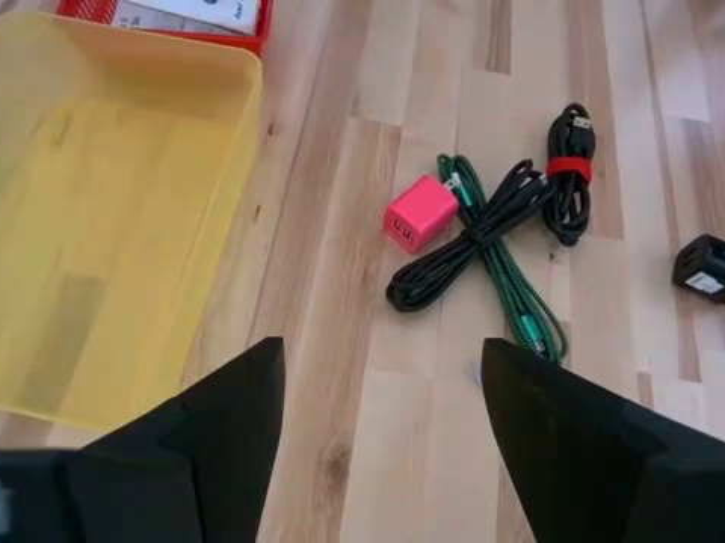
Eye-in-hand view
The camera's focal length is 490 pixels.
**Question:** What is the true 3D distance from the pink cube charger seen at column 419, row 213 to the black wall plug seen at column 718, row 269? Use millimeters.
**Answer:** Roughly 204 mm in a straight line.

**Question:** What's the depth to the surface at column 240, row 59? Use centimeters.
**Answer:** About 33.4 cm from the camera.

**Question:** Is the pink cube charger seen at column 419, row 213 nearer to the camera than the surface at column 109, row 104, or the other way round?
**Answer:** the pink cube charger seen at column 419, row 213

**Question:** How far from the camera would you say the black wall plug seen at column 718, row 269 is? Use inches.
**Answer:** Looks like 13.2 in.

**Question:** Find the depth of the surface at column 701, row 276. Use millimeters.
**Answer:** 341 mm from the camera.

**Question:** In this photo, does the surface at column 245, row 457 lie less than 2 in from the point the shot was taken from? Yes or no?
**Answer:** No.

